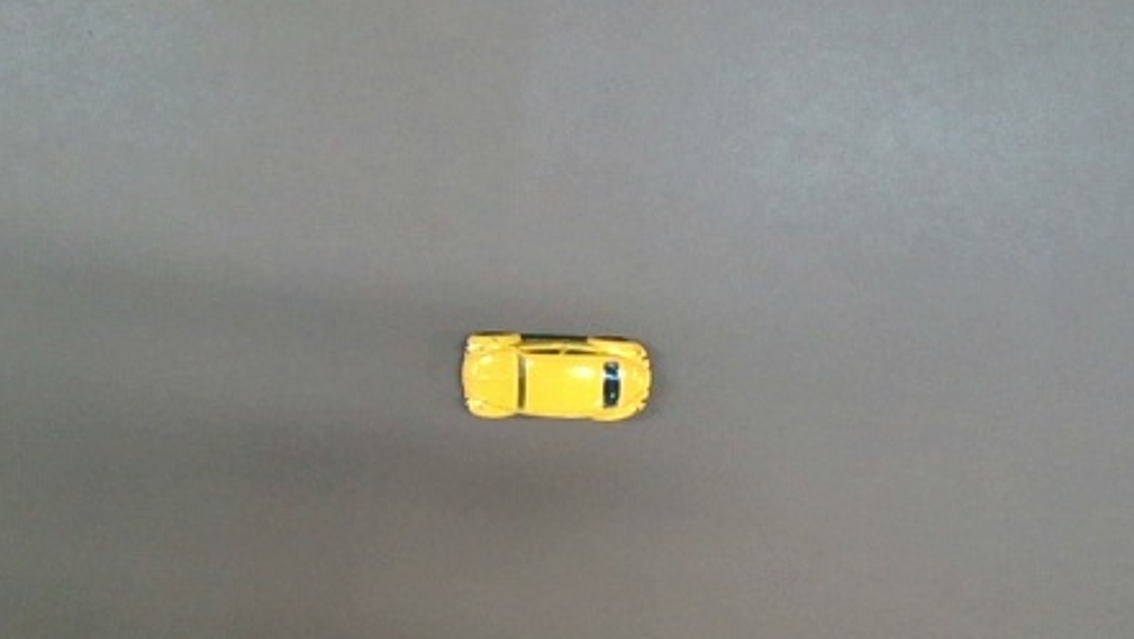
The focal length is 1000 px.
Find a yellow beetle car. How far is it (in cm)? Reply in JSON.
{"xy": [516, 373], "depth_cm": 53.4}
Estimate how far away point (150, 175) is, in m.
0.57
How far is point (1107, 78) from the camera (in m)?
0.53
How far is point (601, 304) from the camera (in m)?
0.57
